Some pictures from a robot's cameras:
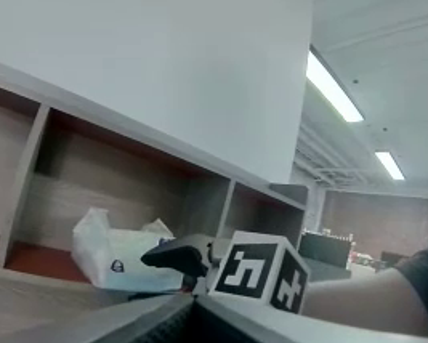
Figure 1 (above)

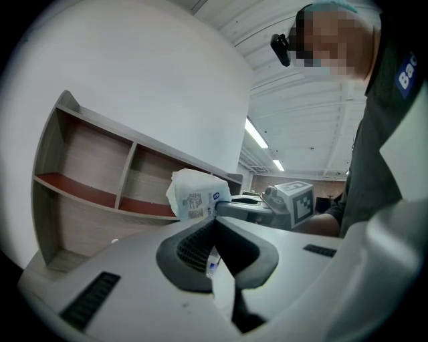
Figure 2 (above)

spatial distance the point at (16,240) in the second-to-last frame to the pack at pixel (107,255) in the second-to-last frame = 18.0 centimeters
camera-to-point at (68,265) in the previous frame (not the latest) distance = 30.5 centimeters
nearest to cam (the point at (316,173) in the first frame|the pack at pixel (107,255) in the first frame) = The pack at pixel (107,255) in the first frame
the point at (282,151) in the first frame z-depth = 73.6 centimeters
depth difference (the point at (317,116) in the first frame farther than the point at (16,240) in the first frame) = 304.3 centimeters
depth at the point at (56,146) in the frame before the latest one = 35.6 centimeters
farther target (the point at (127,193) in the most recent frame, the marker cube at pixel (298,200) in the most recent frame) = The point at (127,193) in the most recent frame
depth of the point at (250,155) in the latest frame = 408.5 centimeters
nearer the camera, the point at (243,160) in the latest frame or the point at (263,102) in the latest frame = The point at (263,102) in the latest frame
